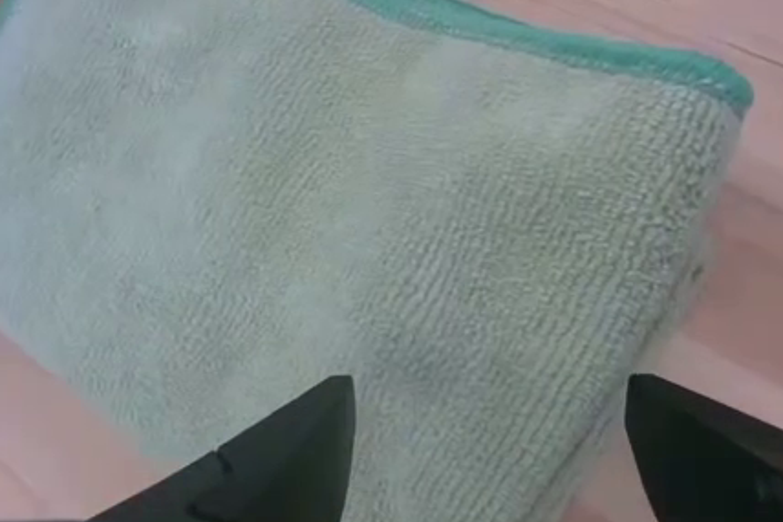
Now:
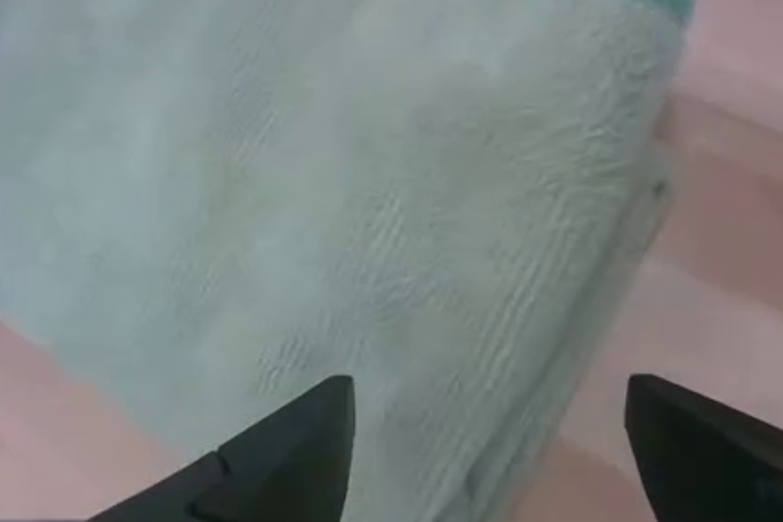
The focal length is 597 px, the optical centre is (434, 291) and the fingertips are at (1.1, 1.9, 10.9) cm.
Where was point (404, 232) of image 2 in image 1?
[443, 294]
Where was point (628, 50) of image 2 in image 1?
[688, 144]
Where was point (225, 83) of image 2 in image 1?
[271, 123]
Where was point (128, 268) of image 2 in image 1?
[153, 297]
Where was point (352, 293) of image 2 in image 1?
[385, 351]
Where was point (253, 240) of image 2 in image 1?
[287, 285]
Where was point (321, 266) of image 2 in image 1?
[354, 319]
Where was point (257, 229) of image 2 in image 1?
[291, 274]
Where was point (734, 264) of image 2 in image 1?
[765, 350]
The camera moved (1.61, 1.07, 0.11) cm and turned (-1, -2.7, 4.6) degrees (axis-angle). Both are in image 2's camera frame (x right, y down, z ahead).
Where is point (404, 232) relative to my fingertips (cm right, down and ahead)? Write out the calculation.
In image 1: (443, 294)
Lens distortion: small
Without the rotation = (443, 294) rotated by (1, 2.7, -4.6) degrees = (471, 282)
Disparity in x = 471 − 404 = 67 px
Pixels from centre = 471 − 434 = 37 px
Depth = (focal length × move right − pixels from centre × move ahead) / disparity = (597 × 1.61 − 37 × 0.11) / 67 = (961.17 − 4.07) / 67 = 957.1 / 67 = 14.3 cm
Right of the camera = (x − centre x) × depth / focal length = (404 − 434) × 14.3 / 597 = -0.7 cm
Down from the camera = (y − centre y) × depth / focal length = (232 − 291) × 14.3 / 597 = -1.4 cm
Offset = (right, down, depth) − fingertips = (-0.7, -1.4, 14.3) − (1.1, 1.9, 10.9) = (-1.8, -3.3, 3.4) cm
Between the fingers? no
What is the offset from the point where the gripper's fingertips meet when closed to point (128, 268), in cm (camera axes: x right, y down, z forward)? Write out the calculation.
In image 1: (153, 297)
Lens distortion: small
Without the rotation = (153, 297) rotated by (1, 2.7, -4.6) degrees = (188, 308)
Disparity in x = 188 − 128 = 60 px
Pixels from centre = 188 − 434 = -246 px
Depth = (focal length × move right − pixels from centre × move ahead) / disparity = (597 × 1.61 − (-246) × 0.11) / 60 = (961.17 − (-27.06)) / 60 = 988.23 / 60 = 16.5 cm
Right of the camera = (x − centre x) × depth / focal length = (128 − 434) × 16.5 / 597 = -8.5 cm
Down from the camera = (y − centre y) × depth / focal length = (268 − 291) × 16.5 / 597 = -0.6 cm
Offset = (right, down, depth) − fingertips = (-8.5, -0.6, 16.5) − (1.1, 1.9, 10.9) = (-9.6, -2.5, 5.6) cm
Between the fingers? no
